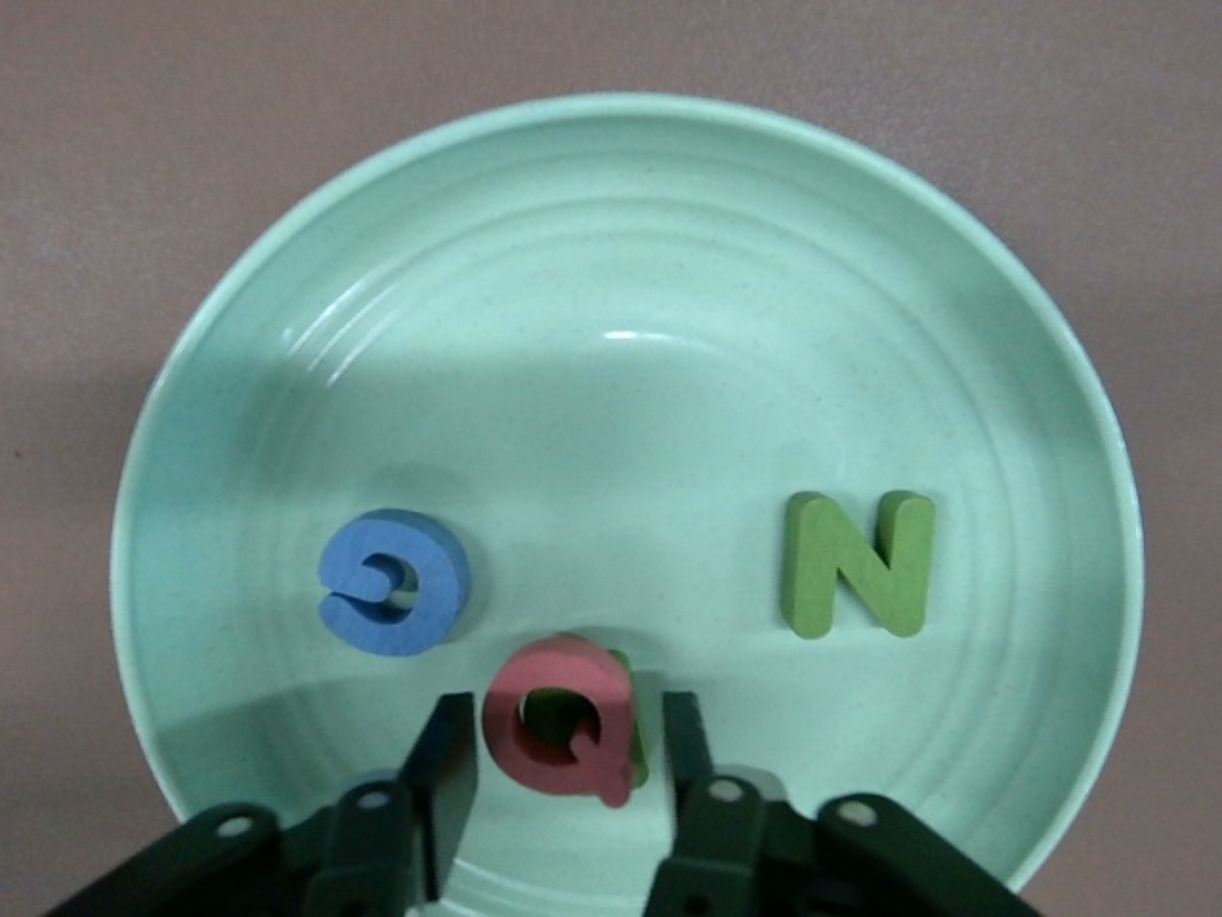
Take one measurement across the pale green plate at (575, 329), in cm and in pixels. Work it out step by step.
Actual span ≈ 18.7 cm
Edges: (114, 544), (1127, 464)
Span in pixels = √((1127 - 114)² + (544 - 464)²) = 1016 px
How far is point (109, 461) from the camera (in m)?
0.16
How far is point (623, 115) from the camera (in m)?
0.12
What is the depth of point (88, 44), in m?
0.14
